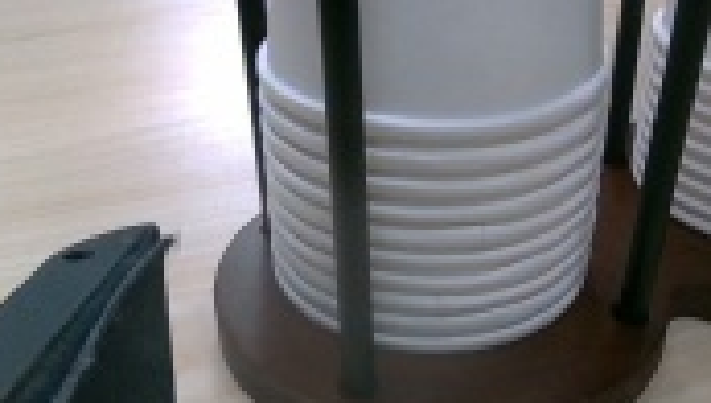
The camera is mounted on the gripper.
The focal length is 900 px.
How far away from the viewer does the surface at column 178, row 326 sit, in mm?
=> 218
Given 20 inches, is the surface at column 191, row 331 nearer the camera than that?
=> Yes.
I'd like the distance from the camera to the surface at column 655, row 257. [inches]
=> 7.3
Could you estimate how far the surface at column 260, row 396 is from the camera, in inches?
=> 7.4
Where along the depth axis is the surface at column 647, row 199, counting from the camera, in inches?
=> 7.0
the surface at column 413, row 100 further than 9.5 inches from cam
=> No.
